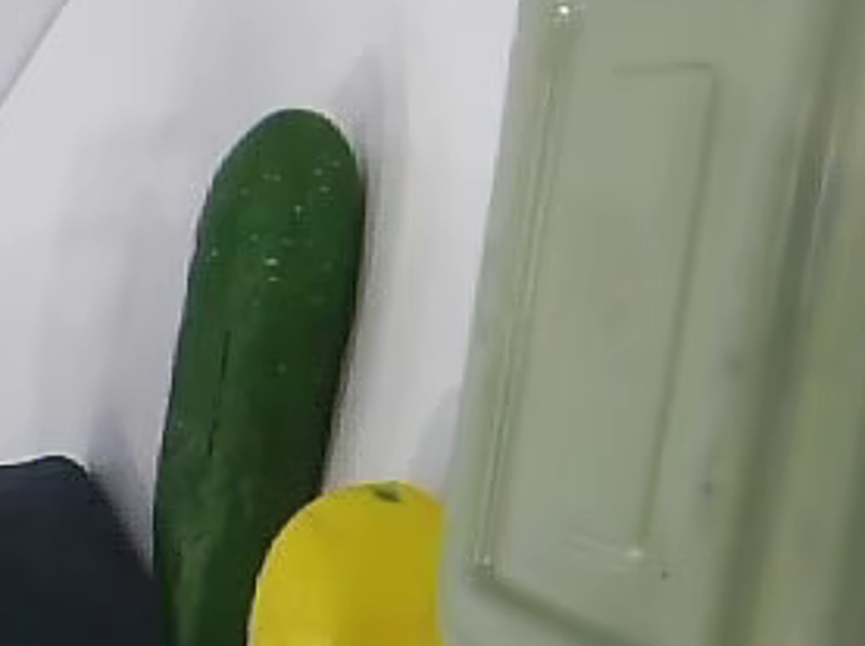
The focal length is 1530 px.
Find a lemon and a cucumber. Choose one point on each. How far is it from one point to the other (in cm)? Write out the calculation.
Lemon: pixel (345, 610), depth ~ 34.3 cm
Cucumber: pixel (260, 351), depth ~ 41.6 cm
Offset in the image plane ~ 7.4 cm
Depth offset = 41.6 - 34.3 = 7.3 cm
Straight-line distance = sqrt(offset in the image plane**2 + depth offset**2) = sqrt(7.4**2 + 7.3**2) = 10.4 cm
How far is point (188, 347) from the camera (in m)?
0.426
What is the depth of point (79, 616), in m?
0.504
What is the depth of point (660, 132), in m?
0.217
